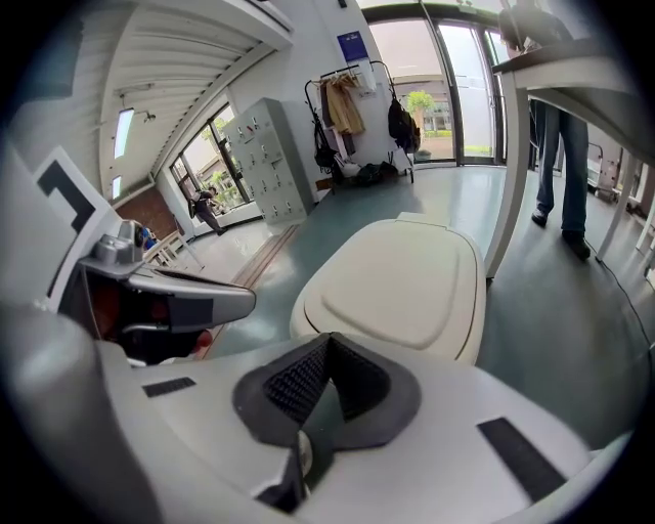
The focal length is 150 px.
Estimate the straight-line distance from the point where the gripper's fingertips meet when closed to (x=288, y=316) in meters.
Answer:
0.633

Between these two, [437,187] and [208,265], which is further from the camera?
[208,265]

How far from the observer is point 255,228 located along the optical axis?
2808 millimetres

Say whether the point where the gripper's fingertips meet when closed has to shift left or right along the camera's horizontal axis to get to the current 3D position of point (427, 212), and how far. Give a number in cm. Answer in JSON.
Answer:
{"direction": "right", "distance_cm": 72.5}

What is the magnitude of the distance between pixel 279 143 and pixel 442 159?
2.398 metres

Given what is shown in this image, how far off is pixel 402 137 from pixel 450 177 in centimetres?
76.7

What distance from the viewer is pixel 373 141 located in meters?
1.725

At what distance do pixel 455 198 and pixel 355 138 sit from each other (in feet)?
4.862

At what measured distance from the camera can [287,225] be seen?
2368 mm

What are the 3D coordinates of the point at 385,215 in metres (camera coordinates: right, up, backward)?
(0.427, 0.319, -1.119)

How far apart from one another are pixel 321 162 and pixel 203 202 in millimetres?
3146

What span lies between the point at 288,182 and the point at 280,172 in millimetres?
177

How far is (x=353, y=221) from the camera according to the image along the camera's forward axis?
118.3 centimetres

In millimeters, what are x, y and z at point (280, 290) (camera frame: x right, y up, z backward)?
(-269, -184, -823)

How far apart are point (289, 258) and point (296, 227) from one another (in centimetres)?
70.3

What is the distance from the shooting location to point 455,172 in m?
1.595

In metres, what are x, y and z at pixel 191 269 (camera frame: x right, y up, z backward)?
(-2.590, -0.238, -2.335)

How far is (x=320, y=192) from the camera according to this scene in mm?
2385

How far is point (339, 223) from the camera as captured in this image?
1.222m

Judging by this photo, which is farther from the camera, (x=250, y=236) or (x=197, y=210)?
(x=197, y=210)

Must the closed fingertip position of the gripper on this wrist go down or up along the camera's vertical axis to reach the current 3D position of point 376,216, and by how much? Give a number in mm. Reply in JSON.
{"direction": "up", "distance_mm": 368}

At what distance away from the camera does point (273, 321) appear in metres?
0.669

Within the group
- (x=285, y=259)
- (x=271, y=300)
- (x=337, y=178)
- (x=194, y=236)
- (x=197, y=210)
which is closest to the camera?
(x=271, y=300)

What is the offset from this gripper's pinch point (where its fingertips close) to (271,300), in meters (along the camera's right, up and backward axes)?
(-0.303, -0.180, -0.677)

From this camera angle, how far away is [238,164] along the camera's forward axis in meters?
1.985

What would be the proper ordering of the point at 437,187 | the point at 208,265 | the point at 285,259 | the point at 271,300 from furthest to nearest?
1. the point at 208,265
2. the point at 437,187
3. the point at 285,259
4. the point at 271,300
